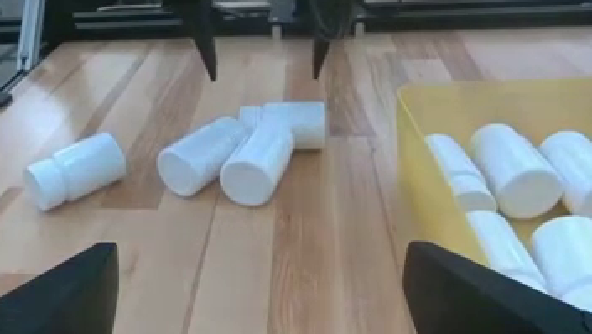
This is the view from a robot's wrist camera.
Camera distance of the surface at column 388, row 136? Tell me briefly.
19.4 inches or so.

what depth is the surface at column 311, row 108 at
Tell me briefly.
Somewhere near 18.1 inches.

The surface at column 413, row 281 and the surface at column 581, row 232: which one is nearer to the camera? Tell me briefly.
the surface at column 413, row 281

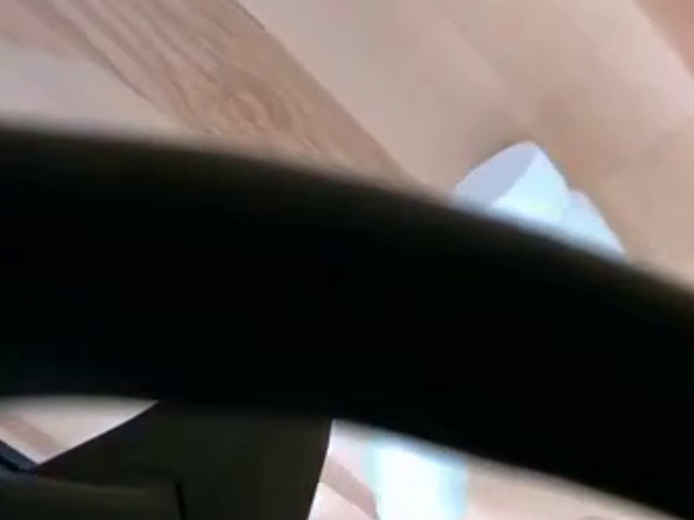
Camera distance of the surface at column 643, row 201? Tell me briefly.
8.3 inches or so.

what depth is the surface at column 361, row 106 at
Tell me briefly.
Somewhere near 8.5 inches.

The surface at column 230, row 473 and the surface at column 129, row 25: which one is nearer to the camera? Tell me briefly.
the surface at column 230, row 473

